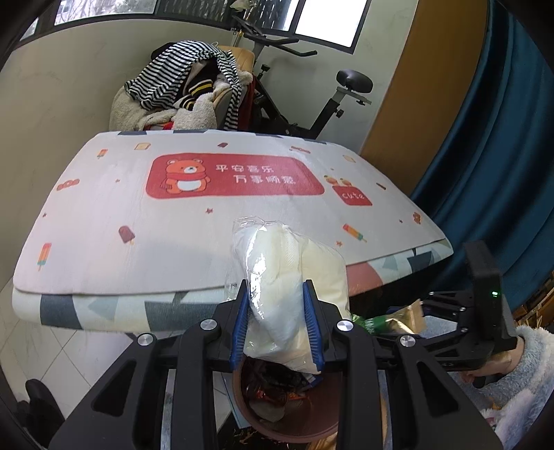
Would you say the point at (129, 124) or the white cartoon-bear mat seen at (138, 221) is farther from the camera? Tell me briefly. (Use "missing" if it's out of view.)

The point at (129, 124), it's more distant.

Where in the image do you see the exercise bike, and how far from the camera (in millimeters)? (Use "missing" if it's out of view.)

(327, 117), 1045 millimeters

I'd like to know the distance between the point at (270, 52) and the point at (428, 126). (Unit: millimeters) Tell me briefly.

I'd say 1182 millimeters.

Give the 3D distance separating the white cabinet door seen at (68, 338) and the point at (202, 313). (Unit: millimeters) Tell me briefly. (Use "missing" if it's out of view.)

missing

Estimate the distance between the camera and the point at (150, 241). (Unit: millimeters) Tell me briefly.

I'd estimate 264 millimeters.

